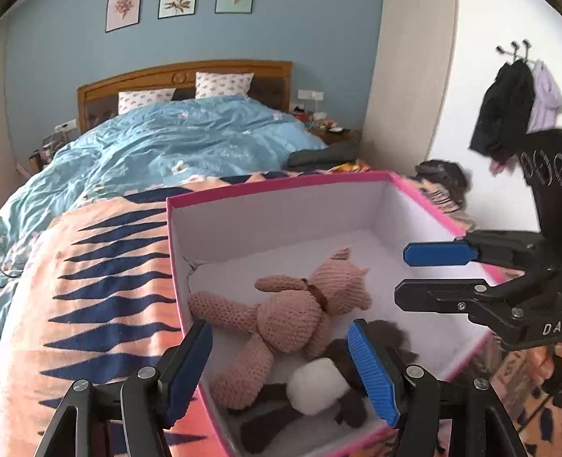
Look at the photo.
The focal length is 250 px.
Of the pink crochet bear near (296, 310) and the pink box near (279, 189), is the latter farther from the camera? -> Yes.
3000 millimetres — is point (336, 64) closer than that to the camera? -> Yes.
Which one is less deep in the scene, point (218, 247) or point (467, 135)? -> point (218, 247)
Measured from the camera, is point (440, 332) farther than point (226, 62)? -> No.
distance from camera to point (301, 87)? Report lengths in millimetres. -> 1937
